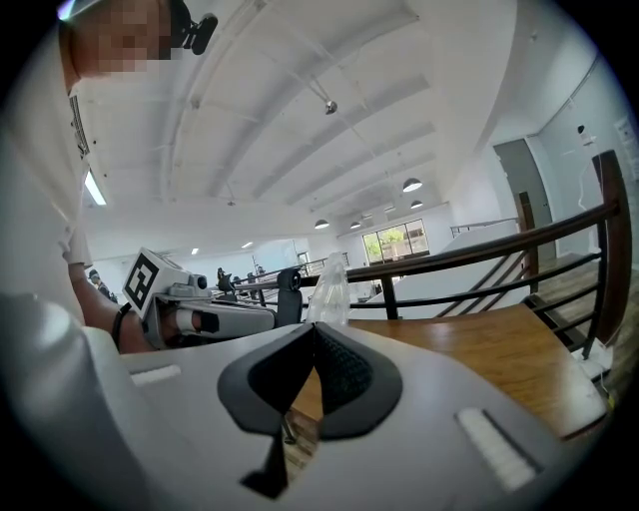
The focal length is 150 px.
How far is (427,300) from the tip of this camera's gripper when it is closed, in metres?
0.887

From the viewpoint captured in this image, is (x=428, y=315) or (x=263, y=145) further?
(x=263, y=145)

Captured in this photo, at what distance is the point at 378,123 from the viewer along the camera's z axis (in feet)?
9.296

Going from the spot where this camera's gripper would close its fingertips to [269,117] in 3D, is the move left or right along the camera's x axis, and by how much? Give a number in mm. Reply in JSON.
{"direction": "left", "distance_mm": 831}

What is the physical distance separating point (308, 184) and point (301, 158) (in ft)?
4.918

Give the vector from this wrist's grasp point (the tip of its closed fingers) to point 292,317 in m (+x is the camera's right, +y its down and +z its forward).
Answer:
(-0.151, 0.396, 0.830)

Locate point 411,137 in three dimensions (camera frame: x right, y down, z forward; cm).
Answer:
(265.4, -312.2, 318.7)

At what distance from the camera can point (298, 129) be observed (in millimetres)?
2795

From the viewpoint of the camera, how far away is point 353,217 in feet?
23.029

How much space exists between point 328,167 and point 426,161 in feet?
11.400

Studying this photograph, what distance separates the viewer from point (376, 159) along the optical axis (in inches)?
164.10

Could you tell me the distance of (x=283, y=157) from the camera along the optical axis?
142.97 inches

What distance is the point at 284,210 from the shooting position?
6.170m

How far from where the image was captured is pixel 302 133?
2.949m

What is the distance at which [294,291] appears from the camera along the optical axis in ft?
3.404

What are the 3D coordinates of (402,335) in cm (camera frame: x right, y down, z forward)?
(39.4, 39.2, 57.6)

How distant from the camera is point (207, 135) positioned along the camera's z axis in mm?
2103

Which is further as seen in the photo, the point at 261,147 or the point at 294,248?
the point at 294,248

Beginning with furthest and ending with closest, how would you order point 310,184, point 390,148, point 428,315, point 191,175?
point 310,184 → point 390,148 → point 191,175 → point 428,315

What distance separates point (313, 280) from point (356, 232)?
616.2 centimetres

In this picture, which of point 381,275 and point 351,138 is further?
point 351,138

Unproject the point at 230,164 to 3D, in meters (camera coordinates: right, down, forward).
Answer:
(-2.075, -2.071, 3.078)

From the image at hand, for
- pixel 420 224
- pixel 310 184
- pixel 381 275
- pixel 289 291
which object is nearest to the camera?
pixel 381 275

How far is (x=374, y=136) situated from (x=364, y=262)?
16.923ft

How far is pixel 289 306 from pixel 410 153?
18.337 feet

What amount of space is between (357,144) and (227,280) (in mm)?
4385

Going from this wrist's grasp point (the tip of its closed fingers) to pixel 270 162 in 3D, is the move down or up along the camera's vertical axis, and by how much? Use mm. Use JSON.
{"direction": "up", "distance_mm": 2435}
